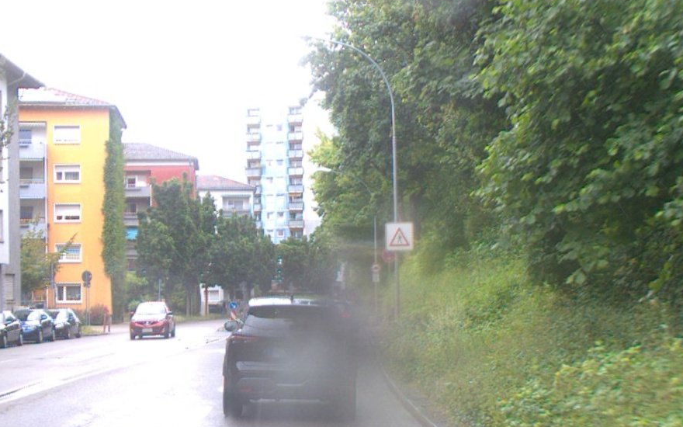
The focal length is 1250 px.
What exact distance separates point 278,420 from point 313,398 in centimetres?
55

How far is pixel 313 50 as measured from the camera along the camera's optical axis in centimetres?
4201

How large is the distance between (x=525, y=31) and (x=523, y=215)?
1.64m

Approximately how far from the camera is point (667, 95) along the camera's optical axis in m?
11.3

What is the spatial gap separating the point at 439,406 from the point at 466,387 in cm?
233

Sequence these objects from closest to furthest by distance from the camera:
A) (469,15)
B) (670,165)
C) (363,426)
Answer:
1. (670,165)
2. (363,426)
3. (469,15)

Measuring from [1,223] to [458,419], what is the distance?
51.8 m

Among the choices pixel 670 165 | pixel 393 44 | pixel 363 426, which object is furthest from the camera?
pixel 393 44

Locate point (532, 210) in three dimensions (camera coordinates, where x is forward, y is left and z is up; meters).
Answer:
(11.95, -1.80, 0.03)

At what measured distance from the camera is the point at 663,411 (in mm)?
7373

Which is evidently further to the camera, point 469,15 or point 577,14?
point 469,15

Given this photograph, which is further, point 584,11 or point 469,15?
point 469,15

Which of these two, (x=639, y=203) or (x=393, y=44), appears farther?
(x=393, y=44)

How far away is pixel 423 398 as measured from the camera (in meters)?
19.4

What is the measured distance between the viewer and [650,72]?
11172mm

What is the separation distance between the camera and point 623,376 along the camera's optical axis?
9157 millimetres

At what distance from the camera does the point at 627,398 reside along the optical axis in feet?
27.3

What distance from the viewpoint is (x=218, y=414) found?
1715cm

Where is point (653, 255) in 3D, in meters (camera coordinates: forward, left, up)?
(15.79, -3.88, -0.51)

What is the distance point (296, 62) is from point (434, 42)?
23.3 m

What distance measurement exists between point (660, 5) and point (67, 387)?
49.5ft

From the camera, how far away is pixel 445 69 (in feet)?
52.5

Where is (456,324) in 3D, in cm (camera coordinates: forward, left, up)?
(2403, -221, -203)
